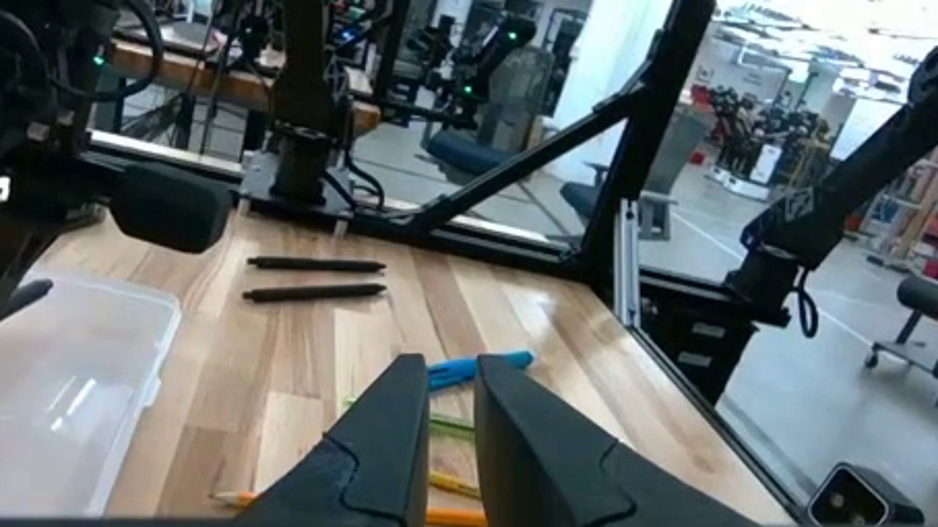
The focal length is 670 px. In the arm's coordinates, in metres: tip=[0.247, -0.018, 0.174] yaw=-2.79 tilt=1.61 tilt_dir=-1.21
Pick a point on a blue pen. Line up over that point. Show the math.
Blue pen: pixel (449, 373)
Where the gripper would land: below the picture
Offset right in the picture ≈ 0.066 m
Offset up in the picture ≈ 0.356 m
Picture right, in the arm's axes = (cos(yaw), sin(yaw)) = (cos(-2.79), sin(-2.79)) = (-0.939, -0.344)
Picture up, in the arm's axes = (-sin(yaw), cos(yaw)) = (0.344, -0.939)
Move = offset right * picture right + offset up * picture up = 0.066 * (-0.939, -0.344) + 0.356 * (0.344, -0.939) = (0.060, -0.357) m
New position = tip + move = (0.247, -0.018) + (0.060, -0.357) = (0.307, -0.375) m
Length of the move = sqrt(0.060^2 + (-0.357)^2) = 0.362 m
Lined up before moving (within 0.02 m)? 0.362 >= 0.02, so no
